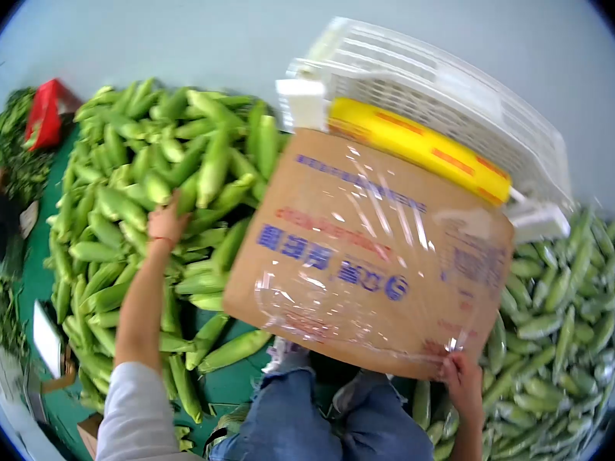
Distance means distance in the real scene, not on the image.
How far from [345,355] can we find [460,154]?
1.408ft

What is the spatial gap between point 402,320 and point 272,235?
24.3 cm

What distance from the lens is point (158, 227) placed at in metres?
0.458

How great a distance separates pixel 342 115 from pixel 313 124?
82 millimetres

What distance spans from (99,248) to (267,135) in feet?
1.857

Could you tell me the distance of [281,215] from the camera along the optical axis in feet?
1.176

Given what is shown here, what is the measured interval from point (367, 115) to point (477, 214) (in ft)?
0.939

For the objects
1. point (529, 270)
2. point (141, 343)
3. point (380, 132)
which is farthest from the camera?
point (529, 270)

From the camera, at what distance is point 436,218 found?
360 millimetres

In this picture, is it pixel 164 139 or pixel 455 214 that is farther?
pixel 164 139

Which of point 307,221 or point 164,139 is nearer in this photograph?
point 307,221

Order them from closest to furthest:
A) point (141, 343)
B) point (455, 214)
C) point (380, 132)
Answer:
point (141, 343) → point (455, 214) → point (380, 132)

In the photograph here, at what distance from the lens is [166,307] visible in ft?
1.682

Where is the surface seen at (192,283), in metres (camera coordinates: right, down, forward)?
(-0.299, 0.137, 0.555)

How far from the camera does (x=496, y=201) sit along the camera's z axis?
0.377 m

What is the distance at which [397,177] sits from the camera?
381 millimetres

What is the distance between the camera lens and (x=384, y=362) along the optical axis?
322 millimetres

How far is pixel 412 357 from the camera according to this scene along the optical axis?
1.047 ft

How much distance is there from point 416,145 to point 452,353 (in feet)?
1.246

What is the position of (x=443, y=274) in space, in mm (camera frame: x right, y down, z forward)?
(226, 72, 344)

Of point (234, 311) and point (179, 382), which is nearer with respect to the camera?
point (234, 311)

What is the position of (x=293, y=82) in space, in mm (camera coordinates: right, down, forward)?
(-20, -212, 292)

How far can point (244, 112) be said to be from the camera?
0.644 meters
